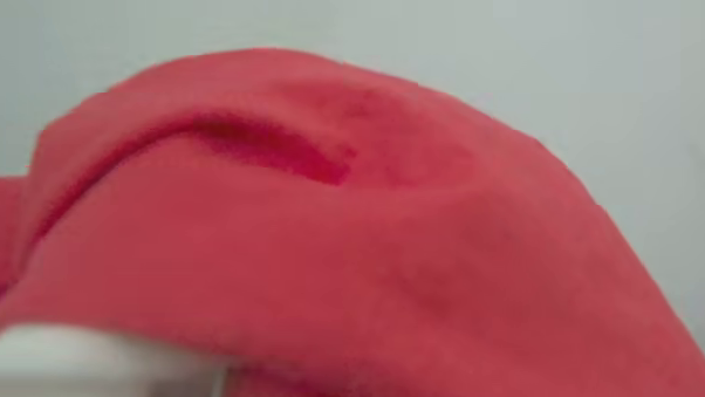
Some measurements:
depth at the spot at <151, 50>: 0.73 m
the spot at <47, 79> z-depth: 0.81 m
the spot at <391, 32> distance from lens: 0.60 m
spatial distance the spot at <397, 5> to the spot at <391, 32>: 0.03 m
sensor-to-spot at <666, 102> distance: 0.52 m
